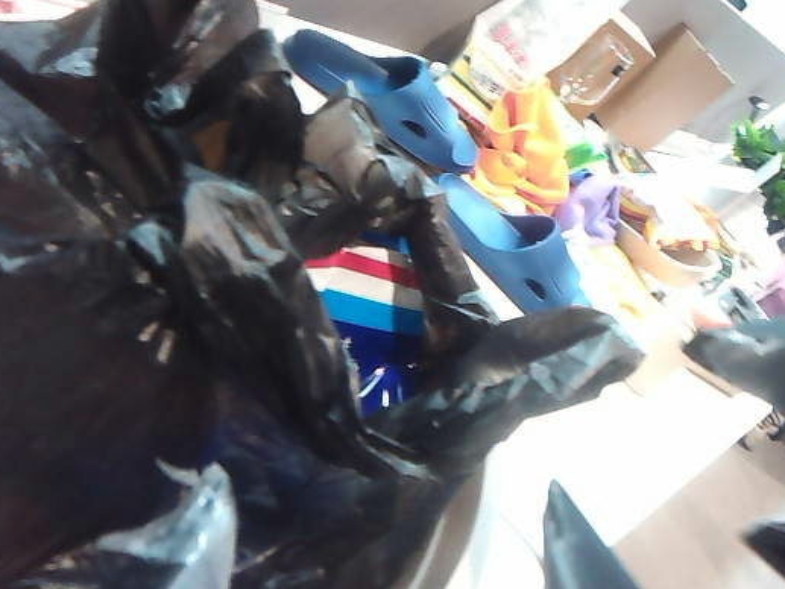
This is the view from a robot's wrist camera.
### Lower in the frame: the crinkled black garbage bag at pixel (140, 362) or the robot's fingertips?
the robot's fingertips

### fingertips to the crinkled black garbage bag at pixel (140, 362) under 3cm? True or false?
false

